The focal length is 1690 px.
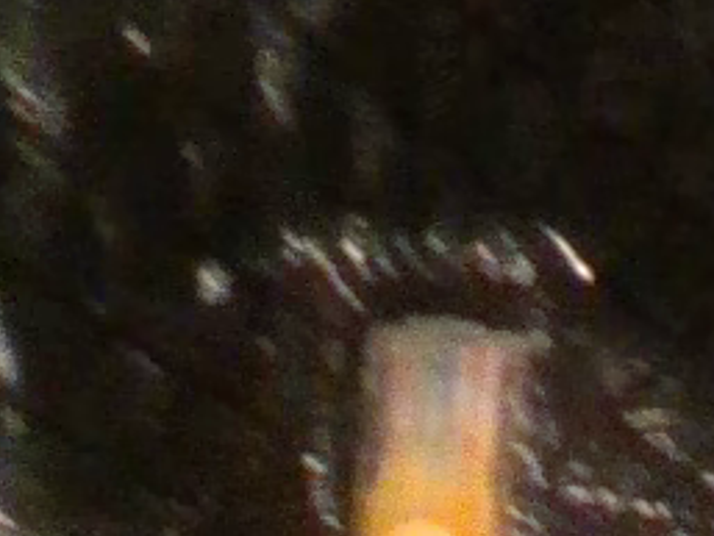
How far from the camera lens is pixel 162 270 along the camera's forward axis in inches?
4.83

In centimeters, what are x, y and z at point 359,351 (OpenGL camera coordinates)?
(0.0, -0.6, -12.6)

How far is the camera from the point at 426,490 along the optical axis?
0.118m

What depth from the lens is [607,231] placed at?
4.84 inches

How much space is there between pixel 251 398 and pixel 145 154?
0.020 metres

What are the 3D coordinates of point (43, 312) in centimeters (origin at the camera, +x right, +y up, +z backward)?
(-2.2, -0.3, -12.3)

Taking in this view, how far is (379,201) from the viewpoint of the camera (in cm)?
12.1

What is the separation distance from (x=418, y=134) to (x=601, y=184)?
0.014m

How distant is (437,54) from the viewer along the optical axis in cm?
11.7

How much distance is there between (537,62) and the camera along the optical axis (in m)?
0.118

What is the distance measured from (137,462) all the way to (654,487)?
4.0cm

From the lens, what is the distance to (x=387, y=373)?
12.4 cm

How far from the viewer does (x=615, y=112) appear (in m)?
0.119

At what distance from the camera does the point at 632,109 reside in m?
0.119

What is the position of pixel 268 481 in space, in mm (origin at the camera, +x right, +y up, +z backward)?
(-7, -16, -130)

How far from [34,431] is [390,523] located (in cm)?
2.8

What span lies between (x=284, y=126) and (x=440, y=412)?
2.3cm

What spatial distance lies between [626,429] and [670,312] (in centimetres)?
1.0
